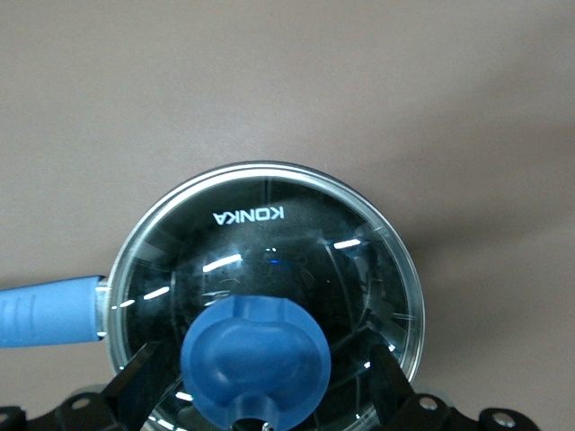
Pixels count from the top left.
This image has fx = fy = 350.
* **distance, fingertips to the blue knob:** 3.0 centimetres
